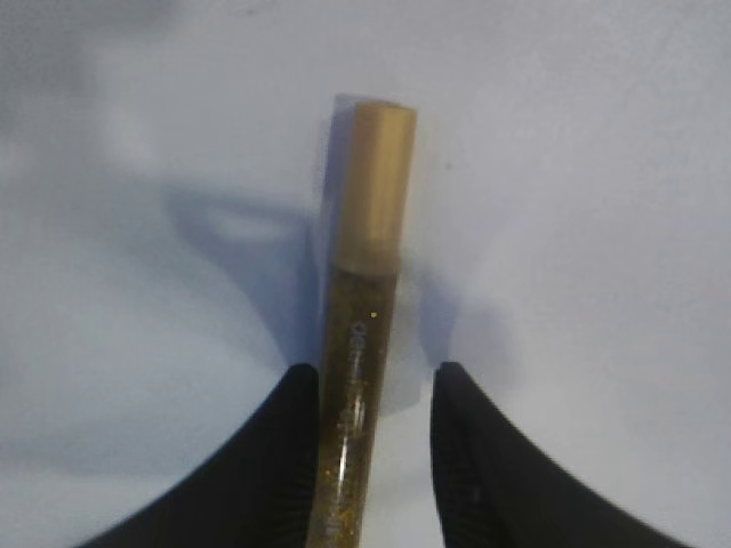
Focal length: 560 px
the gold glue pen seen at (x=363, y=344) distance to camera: 11.5 cm
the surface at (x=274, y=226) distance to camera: 11.8 cm
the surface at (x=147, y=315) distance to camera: 12.2 cm
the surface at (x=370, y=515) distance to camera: 14.4 cm
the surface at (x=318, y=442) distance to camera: 11.4 cm
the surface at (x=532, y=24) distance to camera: 10.8 cm
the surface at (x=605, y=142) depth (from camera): 11.7 cm
